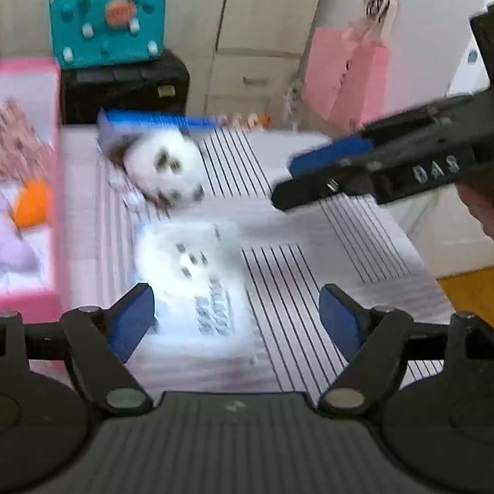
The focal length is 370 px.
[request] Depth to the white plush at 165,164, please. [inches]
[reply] ~13.4 inches
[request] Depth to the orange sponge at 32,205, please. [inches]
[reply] ~12.1 inches
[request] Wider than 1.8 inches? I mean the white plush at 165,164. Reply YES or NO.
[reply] YES
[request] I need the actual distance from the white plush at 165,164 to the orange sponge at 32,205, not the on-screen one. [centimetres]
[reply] ~13.1 centimetres
